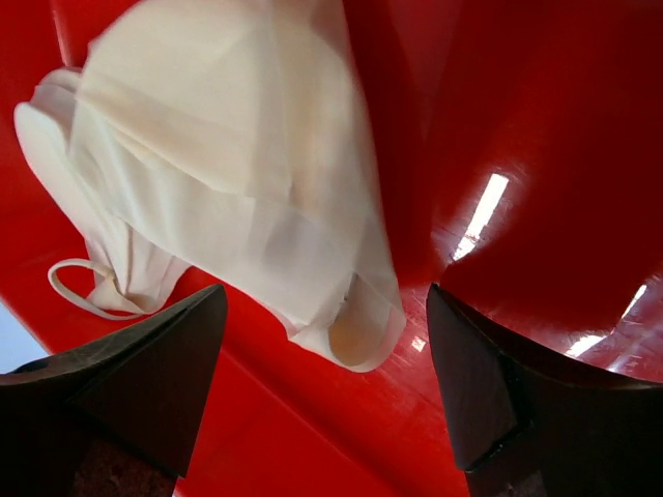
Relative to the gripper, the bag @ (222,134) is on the left.
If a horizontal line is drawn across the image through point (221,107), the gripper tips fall below it.
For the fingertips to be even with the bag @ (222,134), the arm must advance 39 millimetres.
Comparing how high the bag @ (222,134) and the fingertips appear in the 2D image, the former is higher.
